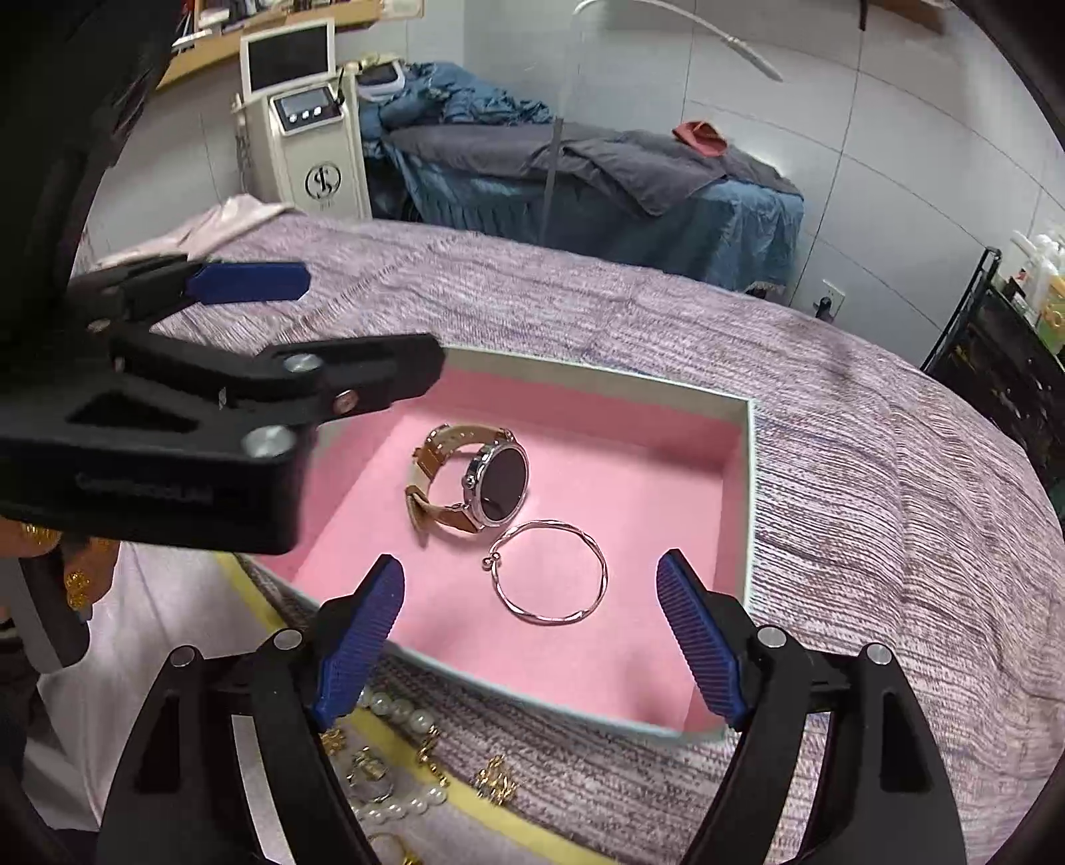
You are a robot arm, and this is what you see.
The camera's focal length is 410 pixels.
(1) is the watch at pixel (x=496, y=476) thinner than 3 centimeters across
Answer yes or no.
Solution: No
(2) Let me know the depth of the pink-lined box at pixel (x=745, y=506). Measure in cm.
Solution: 14.1 centimeters
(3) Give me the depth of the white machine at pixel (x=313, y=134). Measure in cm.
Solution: 88.4 centimeters
